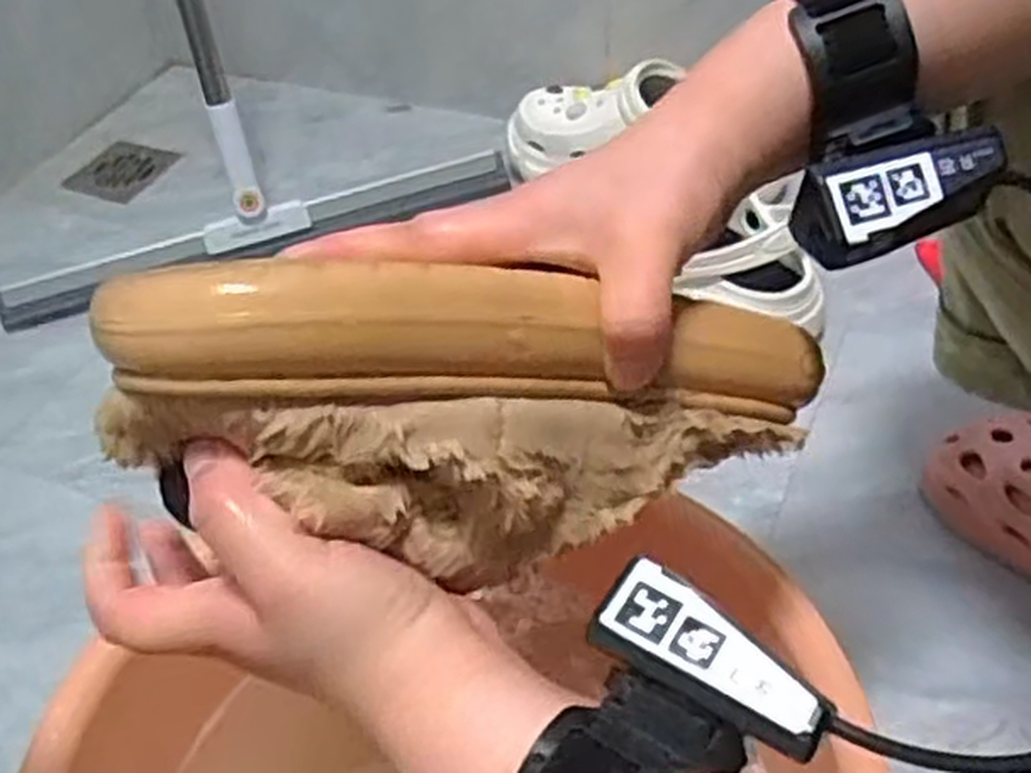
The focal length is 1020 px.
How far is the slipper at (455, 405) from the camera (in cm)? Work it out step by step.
Edges: (99, 405), (798, 446)
Real span across the view: about 23.5 cm
Span in pixels = sqrt((798 - 99)^2 + (446 - 405)^2) = 700 px
Distance from the camera = focal length * real span / span in pixels = 1020 * 23.5 / 700 = 34.2 cm
